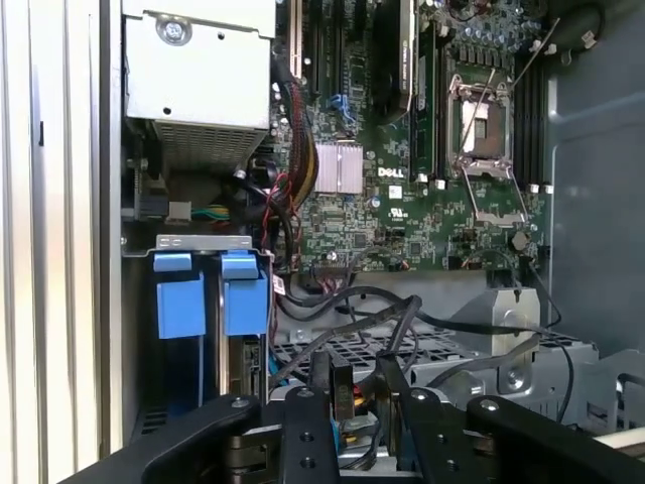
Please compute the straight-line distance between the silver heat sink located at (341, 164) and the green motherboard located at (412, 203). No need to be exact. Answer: 3 inches
